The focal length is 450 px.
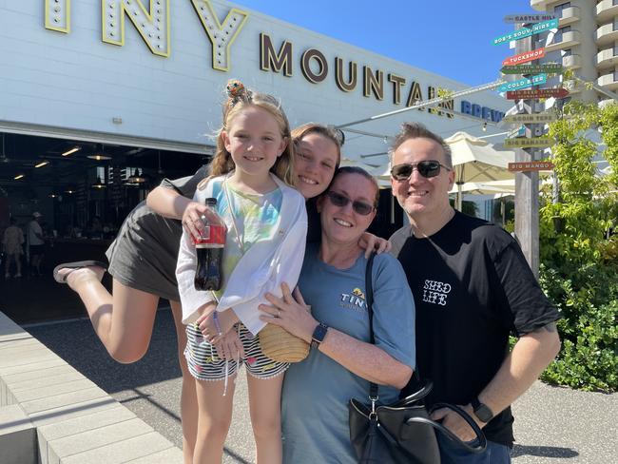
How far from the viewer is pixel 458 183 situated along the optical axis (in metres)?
10.0

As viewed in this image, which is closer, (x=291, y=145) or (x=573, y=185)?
(x=291, y=145)

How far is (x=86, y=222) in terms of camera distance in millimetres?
20359

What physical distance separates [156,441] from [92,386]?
115cm

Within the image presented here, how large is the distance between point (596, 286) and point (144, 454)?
4649 millimetres

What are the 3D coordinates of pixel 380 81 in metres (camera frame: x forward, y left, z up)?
(12.35, -1.97, 4.13)

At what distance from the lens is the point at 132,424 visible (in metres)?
2.84

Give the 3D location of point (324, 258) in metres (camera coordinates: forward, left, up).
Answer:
(1.69, -0.06, -0.10)

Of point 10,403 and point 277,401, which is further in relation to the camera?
point 10,403

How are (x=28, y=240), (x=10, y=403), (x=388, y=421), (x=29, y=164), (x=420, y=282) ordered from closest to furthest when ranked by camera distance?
(x=388, y=421) → (x=420, y=282) → (x=10, y=403) → (x=28, y=240) → (x=29, y=164)

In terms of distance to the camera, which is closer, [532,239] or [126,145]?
[532,239]

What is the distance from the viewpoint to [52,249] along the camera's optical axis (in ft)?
54.6

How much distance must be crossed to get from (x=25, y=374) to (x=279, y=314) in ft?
10.9

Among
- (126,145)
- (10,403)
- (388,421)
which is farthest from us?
(126,145)

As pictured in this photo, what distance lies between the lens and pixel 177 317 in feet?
7.93

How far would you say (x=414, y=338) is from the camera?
145 centimetres

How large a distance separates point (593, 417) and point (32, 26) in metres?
8.94

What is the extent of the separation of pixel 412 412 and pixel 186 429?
1.34 m

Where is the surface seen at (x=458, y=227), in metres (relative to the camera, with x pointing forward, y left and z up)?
(1.65, -0.55, 0.02)

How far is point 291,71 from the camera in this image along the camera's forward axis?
10438 mm

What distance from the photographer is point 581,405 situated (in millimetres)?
4098

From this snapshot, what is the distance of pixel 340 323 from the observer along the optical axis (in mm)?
1525

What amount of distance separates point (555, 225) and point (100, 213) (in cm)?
1931
